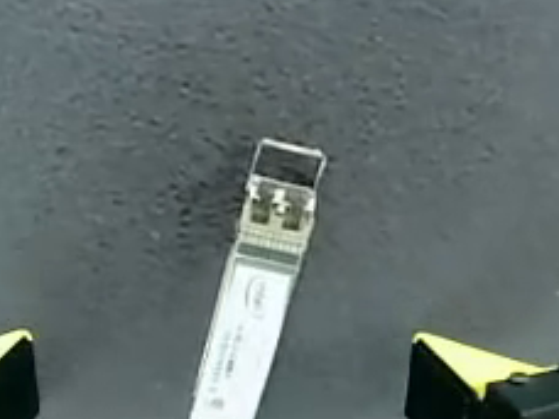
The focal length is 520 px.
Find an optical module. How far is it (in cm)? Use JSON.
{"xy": [258, 292], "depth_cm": 10.3}
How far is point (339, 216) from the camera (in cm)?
11.1
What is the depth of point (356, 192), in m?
0.110
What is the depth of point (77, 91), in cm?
10.9
